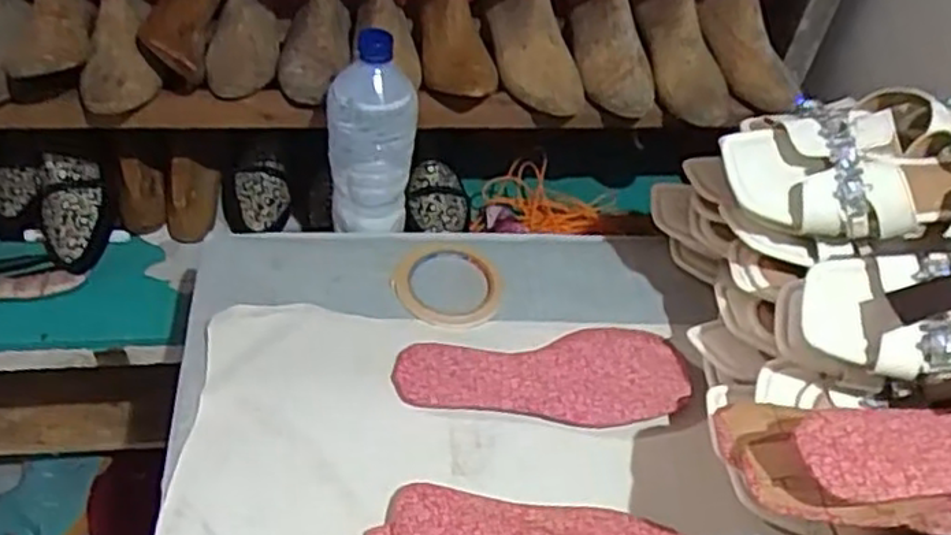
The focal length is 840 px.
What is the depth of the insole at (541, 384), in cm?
69.8
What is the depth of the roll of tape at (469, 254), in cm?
77.7
